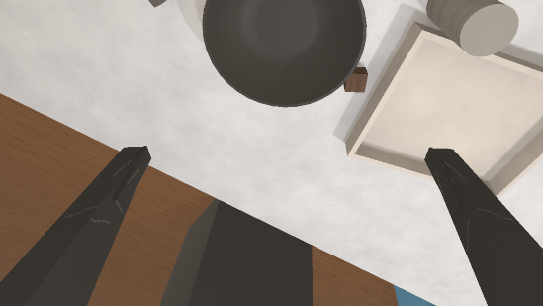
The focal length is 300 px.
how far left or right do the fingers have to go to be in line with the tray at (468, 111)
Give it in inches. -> Just about 8.4 in right.
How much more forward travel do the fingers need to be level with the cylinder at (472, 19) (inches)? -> Approx. 5.6 in.
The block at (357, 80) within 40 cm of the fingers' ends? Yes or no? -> yes
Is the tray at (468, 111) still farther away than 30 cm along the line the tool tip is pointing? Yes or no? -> no
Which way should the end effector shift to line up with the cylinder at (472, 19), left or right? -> I'd say right.
